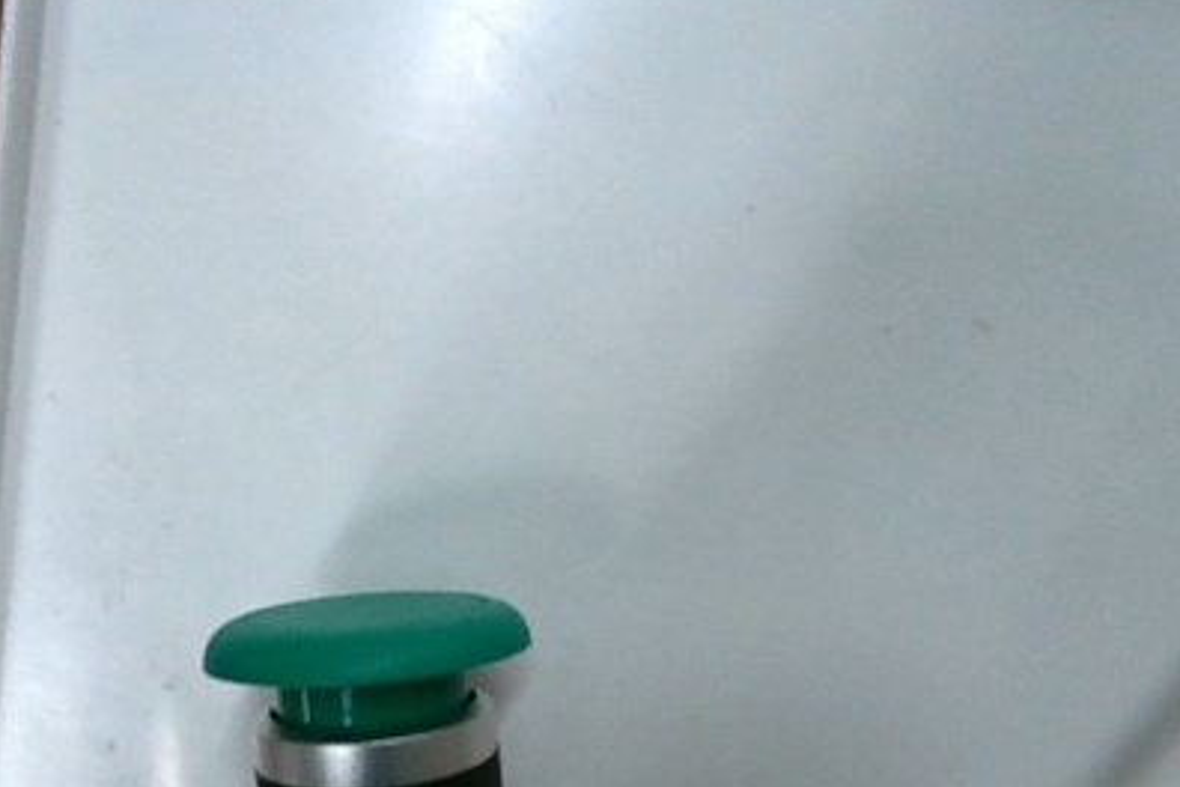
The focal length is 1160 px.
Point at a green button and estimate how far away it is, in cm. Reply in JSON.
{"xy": [362, 666], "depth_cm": 13.3}
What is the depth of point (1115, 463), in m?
0.209
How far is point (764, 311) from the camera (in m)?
0.208
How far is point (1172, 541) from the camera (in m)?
0.210
